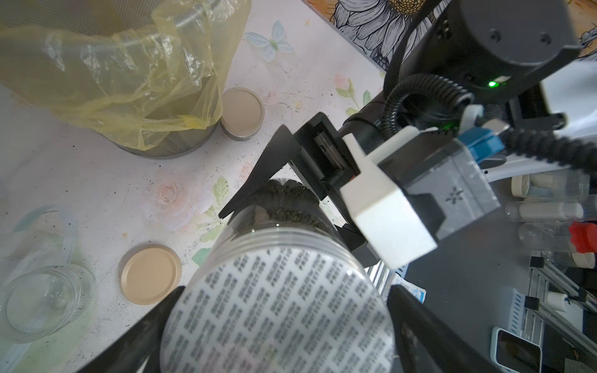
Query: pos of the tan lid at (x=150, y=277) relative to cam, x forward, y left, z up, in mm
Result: (328, 222, -143)
